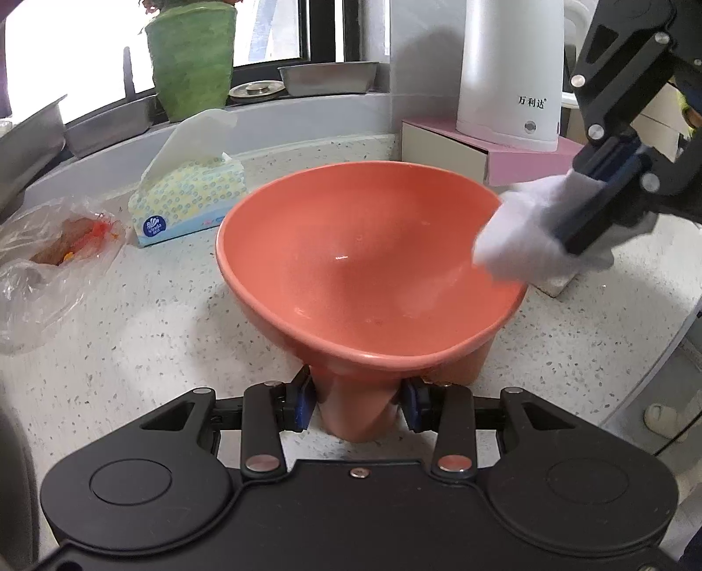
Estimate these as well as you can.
Question: Tell me how far it is between pixel x=560, y=304 and pixel x=111, y=128. I need it in cm. Return JSON.
Answer: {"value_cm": 50.0}

Question: In terms of distance to the camera, which is greater: pixel x=441, y=294 or pixel x=481, y=166? Return JSON.
Answer: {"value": "pixel x=481, y=166"}

Question: Depth reading at pixel x=372, y=187 in cm? Return JSON.
Answer: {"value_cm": 18.3}

Question: Judging from the image, how far is pixel x=441, y=294 from pixel x=372, y=187 in cm? Return JSON.
Answer: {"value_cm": 7.2}

Question: Would pixel x=409, y=175 be farther from the viewpoint than pixel x=604, y=264? Return JSON.
Answer: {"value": true}

Question: what depth is pixel x=560, y=304 at
I need it in cm. Return JSON.
Answer: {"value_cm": 20.8}

Question: I want to know how far pixel x=111, y=128 is from the camera. I need it in cm. Return JSON.
Answer: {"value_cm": 27.4}

